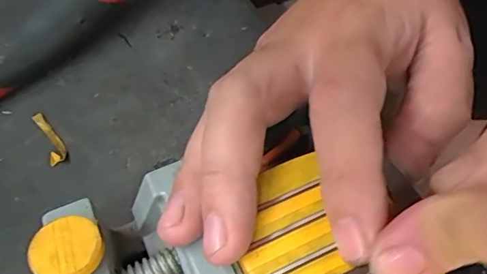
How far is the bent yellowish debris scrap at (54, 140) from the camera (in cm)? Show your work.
Opposite edges: (40, 112), (60, 162)
Actual span ≈ 2.9 cm
Span in the image = sqrt((60 - 40)^2 + (162 - 112)^2) = 54 px
Focal length ≈ 490 px
Distance from the camera = focal length * actual span / span in the image = 490 * 2.9 / 54 = 26.3 cm
